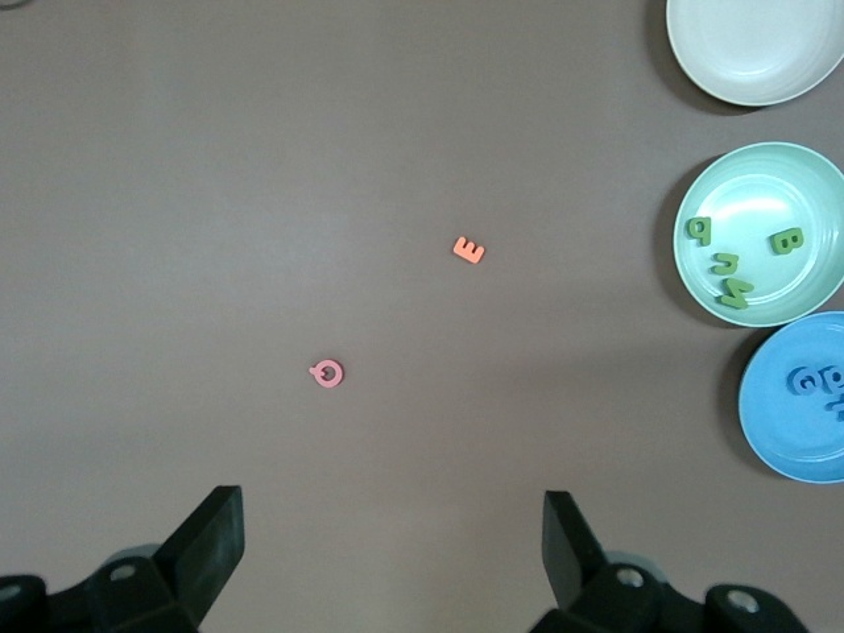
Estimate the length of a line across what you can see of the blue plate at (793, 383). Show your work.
Real size ≈ 17.8 cm
Opposite edges: (791, 323), (791, 478)
Size in pixels = 478 - 323 = 155 px
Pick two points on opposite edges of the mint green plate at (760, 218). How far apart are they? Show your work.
Real size ≈ 19.6 cm
Opposite edges: (758, 144), (758, 326)
Size in pixels = 326 - 144 = 182 px
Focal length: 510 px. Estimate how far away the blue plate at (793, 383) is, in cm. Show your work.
Depth = focal length × real size / size in pixels = 510 × 17.8 / 155 = 58.6 cm
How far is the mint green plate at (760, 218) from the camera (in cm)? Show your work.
Depth = focal length × real size / size in pixels = 510 × 19.6 / 182 = 54.9 cm
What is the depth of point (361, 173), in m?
0.577
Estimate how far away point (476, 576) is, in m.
0.629
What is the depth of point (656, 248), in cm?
57.7
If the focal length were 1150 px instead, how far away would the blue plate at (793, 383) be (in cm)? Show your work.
Depth = focal length × real size / size in pixels = 1150 × 17.8 / 155 = 132.1 cm
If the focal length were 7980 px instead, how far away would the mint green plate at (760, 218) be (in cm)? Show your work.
Depth = focal length × real size / size in pixels = 7980 × 19.6 / 182 = 859.4 cm
